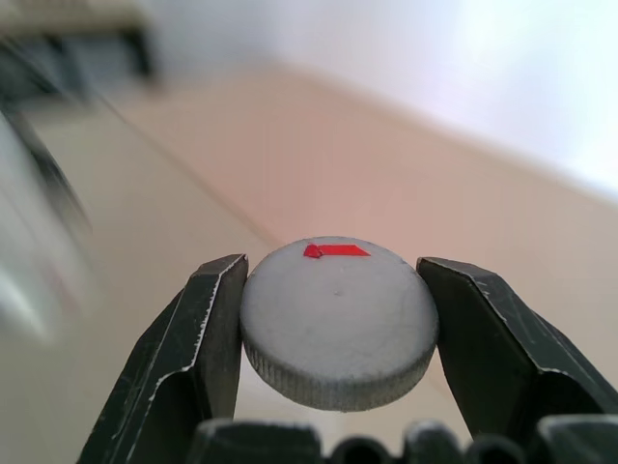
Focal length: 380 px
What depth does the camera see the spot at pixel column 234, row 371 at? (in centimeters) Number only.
8.0
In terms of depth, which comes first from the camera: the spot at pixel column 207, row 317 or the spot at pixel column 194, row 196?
spot at pixel column 207, row 317
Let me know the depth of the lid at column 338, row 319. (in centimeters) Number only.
8.3
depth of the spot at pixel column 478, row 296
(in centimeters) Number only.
7.1
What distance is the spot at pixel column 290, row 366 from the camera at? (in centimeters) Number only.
7.4
